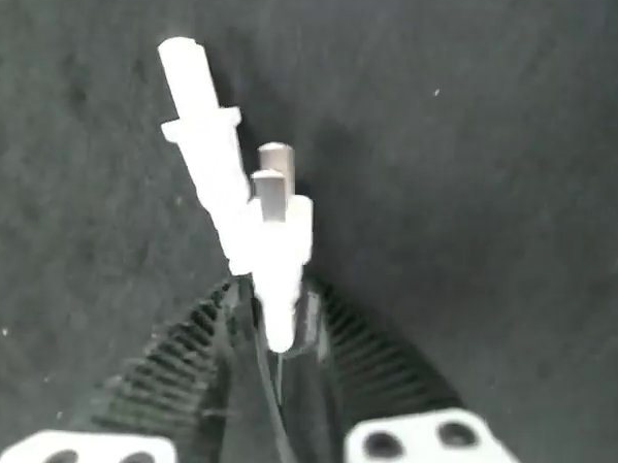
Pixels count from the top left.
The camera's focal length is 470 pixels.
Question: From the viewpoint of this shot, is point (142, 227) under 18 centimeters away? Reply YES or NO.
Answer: YES.

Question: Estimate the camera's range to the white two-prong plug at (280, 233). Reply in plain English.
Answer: 10.9 centimeters.

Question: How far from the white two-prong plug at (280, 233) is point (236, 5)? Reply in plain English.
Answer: About 5.6 centimeters apart.

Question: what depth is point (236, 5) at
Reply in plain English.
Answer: The depth is 11.1 centimeters.

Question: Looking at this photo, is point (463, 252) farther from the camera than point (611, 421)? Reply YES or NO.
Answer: NO.

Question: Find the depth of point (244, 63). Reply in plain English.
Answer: Approximately 11.6 centimeters.

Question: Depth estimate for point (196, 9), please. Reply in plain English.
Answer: I'd estimate 11.1 centimeters.

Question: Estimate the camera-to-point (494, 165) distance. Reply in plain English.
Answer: The depth is 12.9 centimeters.

